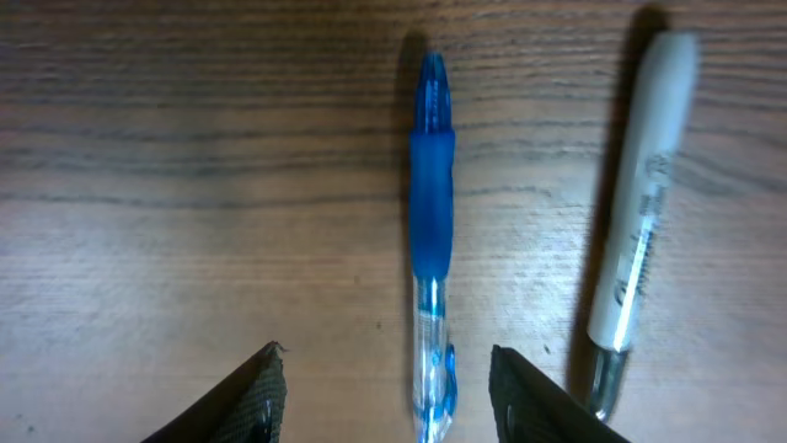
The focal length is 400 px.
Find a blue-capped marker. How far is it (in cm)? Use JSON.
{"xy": [433, 137], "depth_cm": 9.6}
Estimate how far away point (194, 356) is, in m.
0.147
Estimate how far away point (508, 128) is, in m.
0.104
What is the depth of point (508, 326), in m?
0.135
